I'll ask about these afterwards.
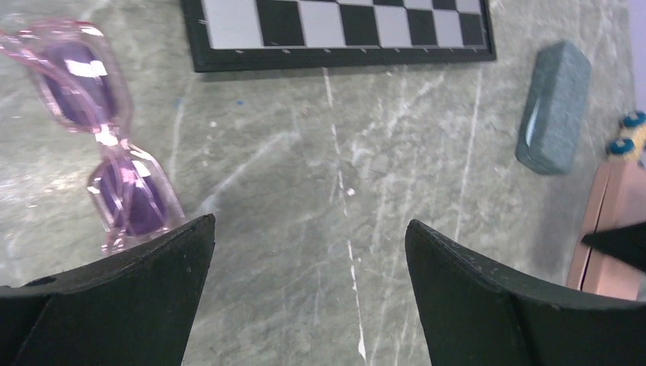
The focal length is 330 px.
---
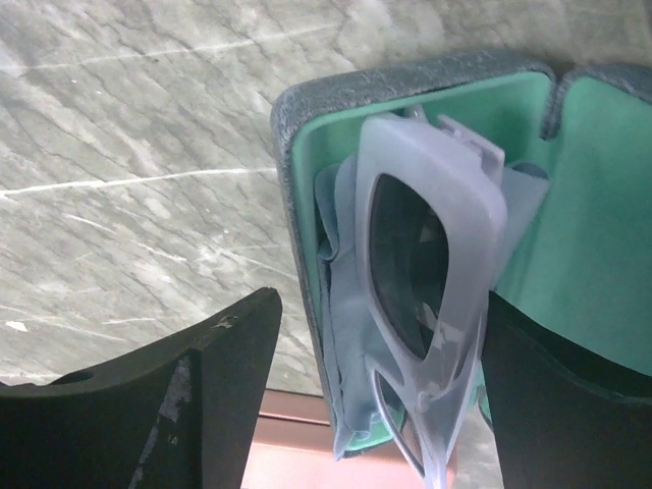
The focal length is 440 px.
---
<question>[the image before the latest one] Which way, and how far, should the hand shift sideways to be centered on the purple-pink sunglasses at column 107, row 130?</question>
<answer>left 12.9cm</answer>
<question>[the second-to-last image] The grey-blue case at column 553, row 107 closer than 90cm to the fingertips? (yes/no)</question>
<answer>yes</answer>
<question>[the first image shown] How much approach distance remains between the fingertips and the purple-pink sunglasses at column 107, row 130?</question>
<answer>7.3cm</answer>
